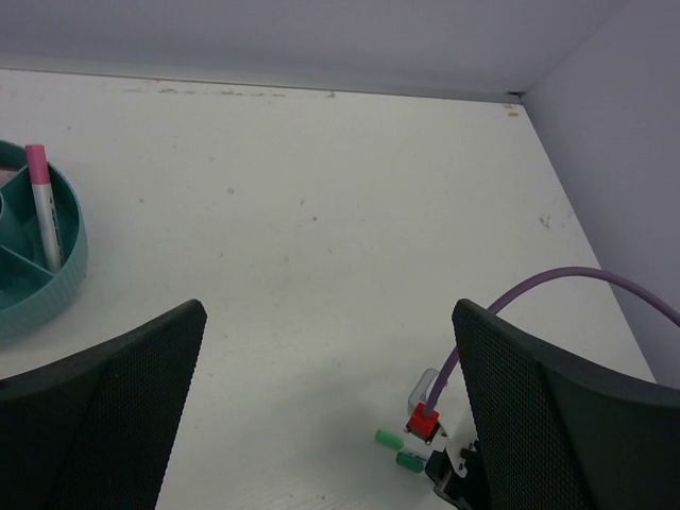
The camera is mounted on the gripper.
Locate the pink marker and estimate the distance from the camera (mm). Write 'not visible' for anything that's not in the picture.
(x=46, y=213), 324 mm
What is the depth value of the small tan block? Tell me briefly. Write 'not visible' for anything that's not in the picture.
not visible
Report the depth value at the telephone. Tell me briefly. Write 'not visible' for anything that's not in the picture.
not visible
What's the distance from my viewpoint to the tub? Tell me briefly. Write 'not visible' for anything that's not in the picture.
Its depth is about 321 mm.
